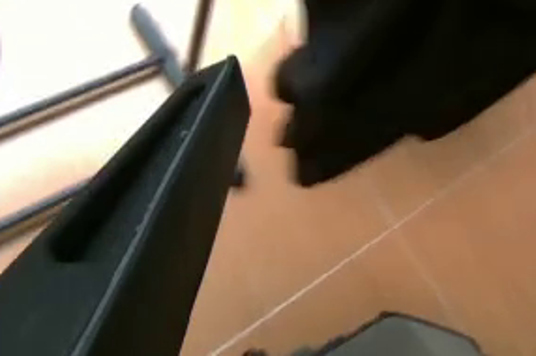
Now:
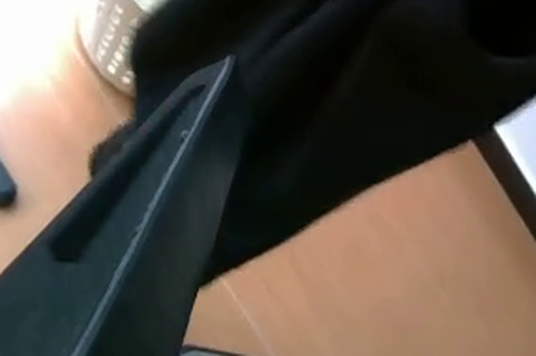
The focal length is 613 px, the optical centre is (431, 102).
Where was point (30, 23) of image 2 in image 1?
[249, 31]
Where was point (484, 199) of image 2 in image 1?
out of view
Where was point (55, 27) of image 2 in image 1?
[267, 33]
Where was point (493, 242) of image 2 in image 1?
out of view
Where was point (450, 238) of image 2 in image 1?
out of view
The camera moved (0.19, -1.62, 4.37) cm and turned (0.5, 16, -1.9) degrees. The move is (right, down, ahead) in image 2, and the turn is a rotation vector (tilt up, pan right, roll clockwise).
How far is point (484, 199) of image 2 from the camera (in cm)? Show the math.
In image 1: out of view, so can't triangulate
Depth ≈ 171.1 cm
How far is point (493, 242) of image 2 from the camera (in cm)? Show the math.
In image 1: out of view, so can't triangulate
Depth ≈ 166.3 cm
